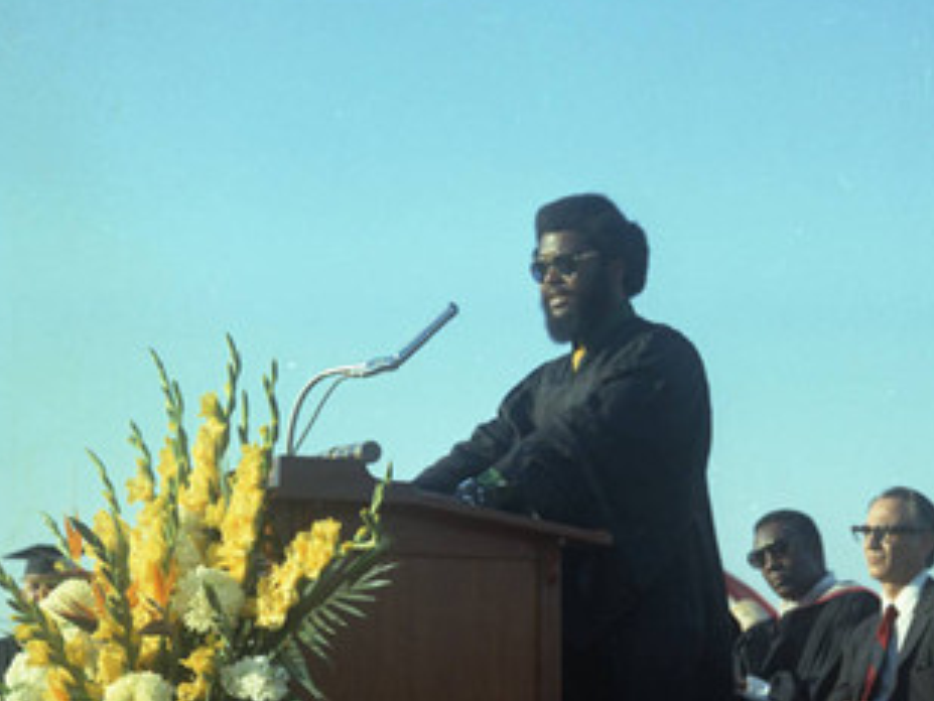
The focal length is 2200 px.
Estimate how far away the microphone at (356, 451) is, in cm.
417.2
